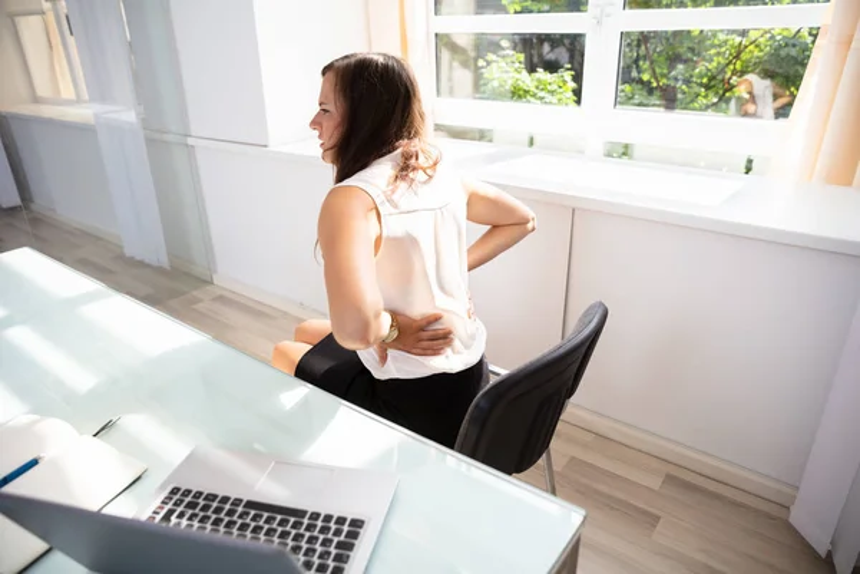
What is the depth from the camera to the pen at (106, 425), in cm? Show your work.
Edges: (94, 436), (119, 416)
Actual size across the line of sight ≈ 4.9 cm
Size in pixels = √((119 − 94)² + (436 − 416)²) = 32 px
Focal length ≈ 610 px
Depth = focal length × actual size / size in pixels = 610 × 4.9 / 32 = 93.4 cm
